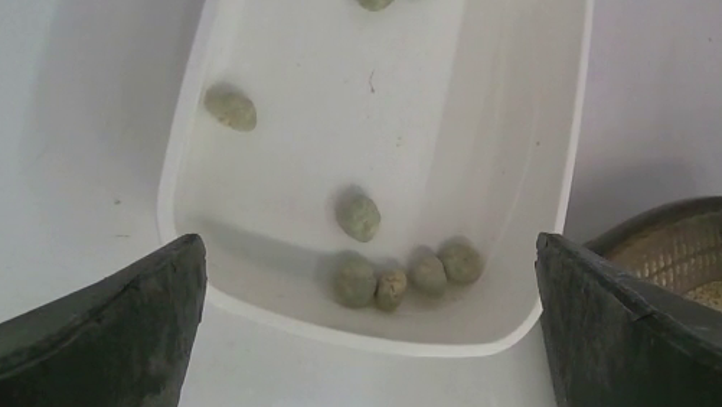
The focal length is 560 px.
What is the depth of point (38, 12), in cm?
34.8
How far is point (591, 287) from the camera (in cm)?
11.1
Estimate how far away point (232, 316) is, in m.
0.383
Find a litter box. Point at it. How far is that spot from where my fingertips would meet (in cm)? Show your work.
Where the fingertips would meet: pixel (369, 247), depth: about 14.9 cm
Litter box: pixel (435, 103), depth: about 46.4 cm
Forward = object depth - fingertip depth = 46.4 - 14.9 = 31.5 cm
Right of the fingertips: about 5.0 cm
Down from the fingertips: about -7.9 cm
Distance = sqrt(forward^2 + right^2 + down^2) = sqrt(31.5^2 + 5.0^2 + (-7.9)^2) = 32.9 cm
